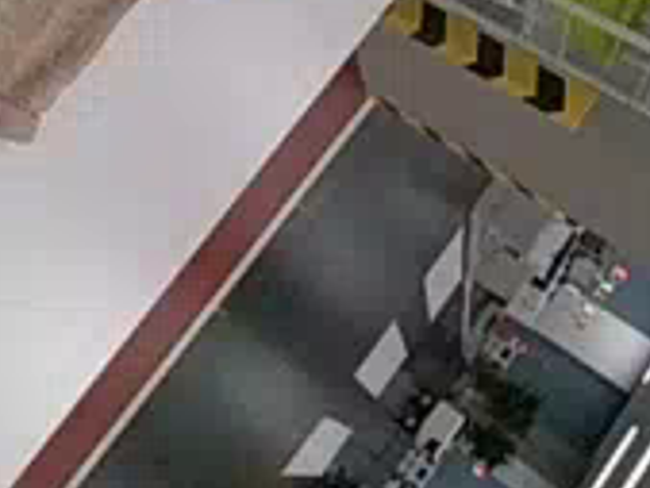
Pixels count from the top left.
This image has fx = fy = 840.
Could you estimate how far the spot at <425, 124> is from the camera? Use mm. It's about 3108 mm away.
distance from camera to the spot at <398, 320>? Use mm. Maybe 6924 mm.
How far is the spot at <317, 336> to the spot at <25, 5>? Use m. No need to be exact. My estimate is 4.66 m.
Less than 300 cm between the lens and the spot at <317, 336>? No.
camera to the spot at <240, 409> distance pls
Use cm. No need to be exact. Depth: 447 cm.
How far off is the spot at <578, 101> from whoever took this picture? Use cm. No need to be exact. Maybe 226 cm.
